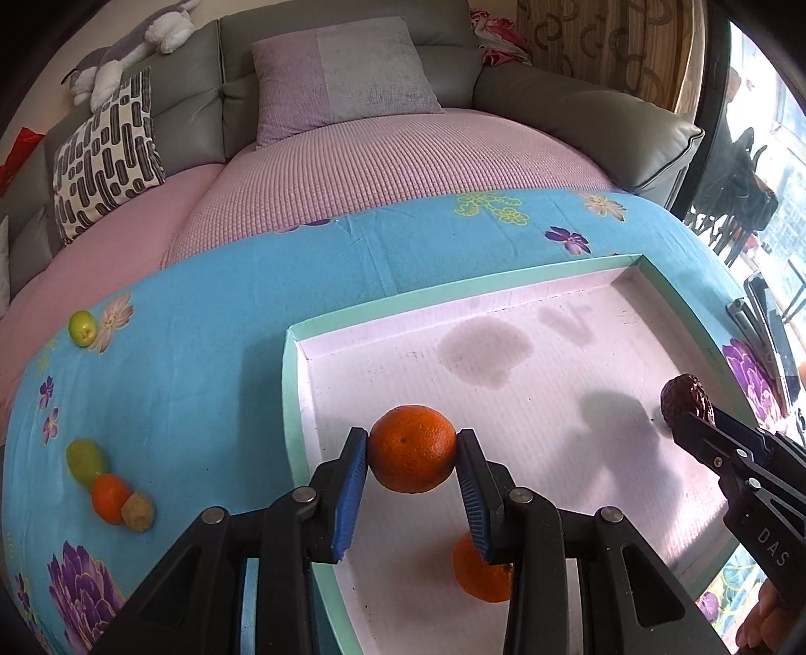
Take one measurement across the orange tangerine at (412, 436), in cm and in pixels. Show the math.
True span ≈ 3.4 cm
Opposite edges: (412, 404), (412, 494)
Apparent span = 494 - 404 = 90 px
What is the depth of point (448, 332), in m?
0.20
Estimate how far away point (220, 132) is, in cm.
55.9
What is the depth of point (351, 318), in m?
0.17
